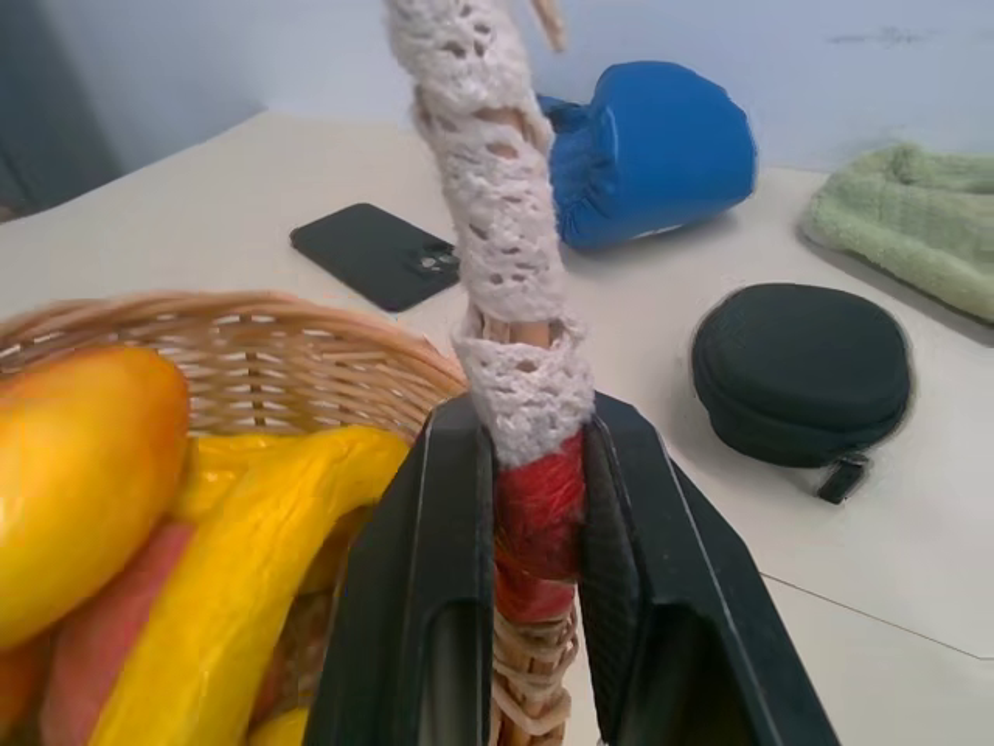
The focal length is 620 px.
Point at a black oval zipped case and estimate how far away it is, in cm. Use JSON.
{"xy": [800, 375], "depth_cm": 23.8}
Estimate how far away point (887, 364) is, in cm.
23.9
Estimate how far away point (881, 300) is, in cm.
34.0
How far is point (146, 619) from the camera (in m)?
0.141
